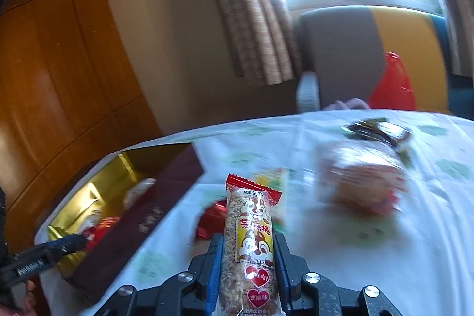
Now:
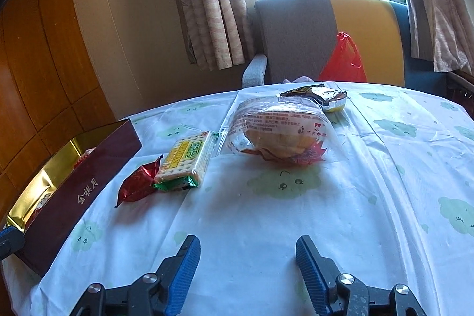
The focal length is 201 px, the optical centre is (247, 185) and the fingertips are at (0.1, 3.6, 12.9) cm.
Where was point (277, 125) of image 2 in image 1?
[364, 179]
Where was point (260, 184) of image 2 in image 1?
[343, 232]
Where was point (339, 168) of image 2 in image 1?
[410, 218]
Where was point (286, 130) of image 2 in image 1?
[371, 183]
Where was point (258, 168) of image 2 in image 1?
[339, 215]
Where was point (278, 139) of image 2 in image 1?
[364, 191]
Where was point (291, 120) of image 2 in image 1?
[376, 174]
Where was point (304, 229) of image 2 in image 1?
[381, 280]
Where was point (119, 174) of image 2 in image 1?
[183, 202]
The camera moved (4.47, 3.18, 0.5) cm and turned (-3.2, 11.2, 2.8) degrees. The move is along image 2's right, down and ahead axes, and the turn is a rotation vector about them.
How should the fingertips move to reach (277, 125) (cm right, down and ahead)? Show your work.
Match in image 1: (364, 179)
Lens distortion: too large to triangulate
Depth ≈ 16.2 cm
Right of the camera ≈ 2.5 cm
Down from the camera ≈ -5.0 cm
From the fingertips = (right, down, depth) − fingertips = (2.5, -5.0, 16.2) − (0.1, 3.6, 12.9) = (2.4, -8.6, 3.3) cm
Between the fingers? no
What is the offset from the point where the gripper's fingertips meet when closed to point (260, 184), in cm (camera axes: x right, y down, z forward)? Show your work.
Match in image 1: (343, 232)
Lens distortion: too large to triangulate
Depth ≈ 18.0 cm
Right of the camera = (x − centre x) × depth ÷ focal length = (260 − 247) × 18.0 ÷ 201 = 1.2 cm
Down from the camera = (y − centre y) × depth ÷ focal length = (184 − 185) × 18.0 ÷ 201 = -0.1 cm
From the fingertips = (right, down, depth) − fingertips = (1.2, -0.1, 18.0) − (0.1, 3.6, 12.9) = (1.1, -3.7, 5.1) cm
Between the fingers? no
